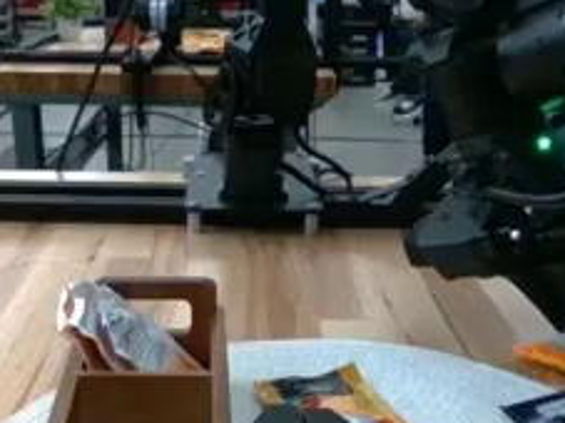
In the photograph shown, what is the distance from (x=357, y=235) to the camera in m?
0.73

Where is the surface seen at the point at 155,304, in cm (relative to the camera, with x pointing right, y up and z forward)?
(-7.3, -5.4, 45.5)

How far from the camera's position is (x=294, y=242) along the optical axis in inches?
27.80

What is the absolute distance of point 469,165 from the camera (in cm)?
50.5

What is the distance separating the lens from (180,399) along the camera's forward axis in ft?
1.22

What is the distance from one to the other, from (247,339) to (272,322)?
32 millimetres

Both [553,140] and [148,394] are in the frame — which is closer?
[148,394]

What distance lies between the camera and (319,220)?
29.51 inches

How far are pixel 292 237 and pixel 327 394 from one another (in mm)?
283

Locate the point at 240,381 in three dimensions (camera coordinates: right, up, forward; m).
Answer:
(-0.025, -0.100, 0.462)

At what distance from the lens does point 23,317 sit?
1.786 feet

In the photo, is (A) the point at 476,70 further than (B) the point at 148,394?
Yes

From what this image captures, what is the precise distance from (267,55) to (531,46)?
0.29 m

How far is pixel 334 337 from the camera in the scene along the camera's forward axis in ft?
1.72

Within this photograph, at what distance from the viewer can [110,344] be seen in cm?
38.0

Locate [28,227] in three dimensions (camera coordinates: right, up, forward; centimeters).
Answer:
(-23.3, -1.5, 73.0)

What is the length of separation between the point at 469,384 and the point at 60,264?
34.1cm

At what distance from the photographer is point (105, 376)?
0.36m

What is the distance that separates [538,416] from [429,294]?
17.6 centimetres

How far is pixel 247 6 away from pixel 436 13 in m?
0.26
